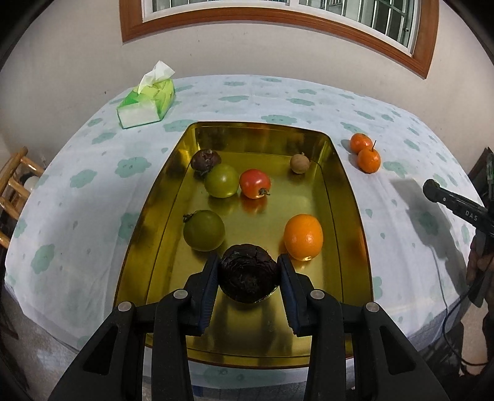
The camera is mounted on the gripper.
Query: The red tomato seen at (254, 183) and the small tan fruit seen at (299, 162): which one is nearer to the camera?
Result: red tomato
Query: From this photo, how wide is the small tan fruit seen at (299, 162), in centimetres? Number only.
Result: 2.4
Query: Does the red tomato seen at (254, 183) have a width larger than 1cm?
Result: Yep
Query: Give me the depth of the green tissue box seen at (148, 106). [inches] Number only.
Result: 11.2
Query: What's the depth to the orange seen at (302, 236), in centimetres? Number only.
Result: 14.9
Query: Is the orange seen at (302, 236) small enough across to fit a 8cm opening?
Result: Yep
